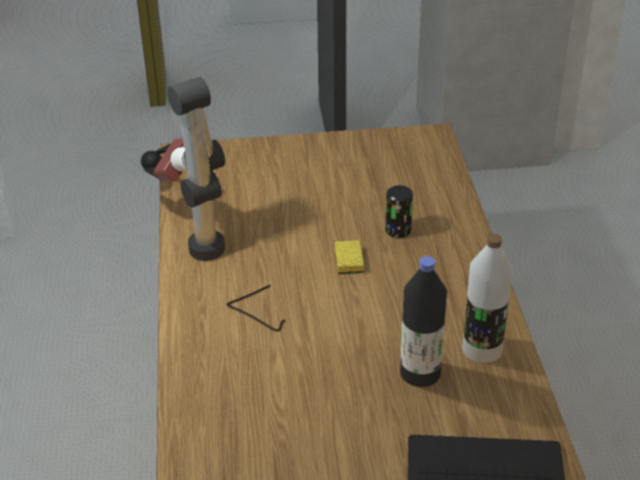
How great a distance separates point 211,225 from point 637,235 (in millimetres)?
1791

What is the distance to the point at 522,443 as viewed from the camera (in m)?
2.178

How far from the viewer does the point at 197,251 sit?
2644 millimetres

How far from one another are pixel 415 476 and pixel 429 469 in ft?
0.107

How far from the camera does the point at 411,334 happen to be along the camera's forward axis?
2237 millimetres

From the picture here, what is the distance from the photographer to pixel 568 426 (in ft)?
10.174

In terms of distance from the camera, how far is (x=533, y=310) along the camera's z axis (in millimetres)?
3488

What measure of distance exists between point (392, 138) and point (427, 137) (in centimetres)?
9.9

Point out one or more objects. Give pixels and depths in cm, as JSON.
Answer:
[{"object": "ball", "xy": [150, 159], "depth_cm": 278.9}, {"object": "sponge", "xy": [349, 257], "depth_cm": 262.3}]

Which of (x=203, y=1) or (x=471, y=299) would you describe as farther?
(x=203, y=1)

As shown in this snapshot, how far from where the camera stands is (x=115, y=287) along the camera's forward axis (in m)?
3.604

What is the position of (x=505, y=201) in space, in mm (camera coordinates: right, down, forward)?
(672, -140, 3952)

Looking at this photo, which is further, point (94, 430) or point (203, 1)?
point (203, 1)

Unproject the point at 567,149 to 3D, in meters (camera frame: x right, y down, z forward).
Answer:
(0.952, -0.348, 4.195)

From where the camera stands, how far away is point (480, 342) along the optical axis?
7.677 ft

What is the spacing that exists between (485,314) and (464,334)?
0.105 meters

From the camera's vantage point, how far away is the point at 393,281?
259.3 centimetres
